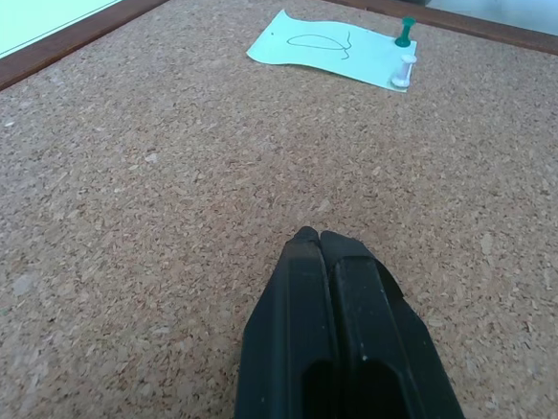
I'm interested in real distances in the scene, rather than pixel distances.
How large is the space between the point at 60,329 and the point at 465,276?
0.340ft

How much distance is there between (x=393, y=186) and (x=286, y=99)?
0.193 feet

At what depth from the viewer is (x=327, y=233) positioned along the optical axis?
105 millimetres

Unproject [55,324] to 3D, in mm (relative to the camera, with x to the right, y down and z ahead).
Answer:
(-53, 27, 90)

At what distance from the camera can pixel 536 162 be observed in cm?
13.3

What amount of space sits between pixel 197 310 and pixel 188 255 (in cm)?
1.7

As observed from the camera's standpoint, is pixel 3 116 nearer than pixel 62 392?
No

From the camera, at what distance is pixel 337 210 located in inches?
4.55

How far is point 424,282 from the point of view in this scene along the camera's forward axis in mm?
100

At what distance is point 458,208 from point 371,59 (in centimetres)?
9.1

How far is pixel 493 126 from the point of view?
14.7 cm

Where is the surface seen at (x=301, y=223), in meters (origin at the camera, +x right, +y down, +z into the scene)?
(0.007, 0.004, 0.112)

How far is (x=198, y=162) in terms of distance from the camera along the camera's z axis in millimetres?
127

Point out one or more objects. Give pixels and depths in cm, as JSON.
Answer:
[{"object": "green pushpin", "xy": [404, 32], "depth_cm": 18.5}]

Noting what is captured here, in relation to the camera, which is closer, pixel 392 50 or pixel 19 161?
pixel 19 161

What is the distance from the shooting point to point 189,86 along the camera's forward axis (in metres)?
0.157

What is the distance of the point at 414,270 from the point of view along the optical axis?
0.335 ft

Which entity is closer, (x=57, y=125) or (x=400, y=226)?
(x=400, y=226)
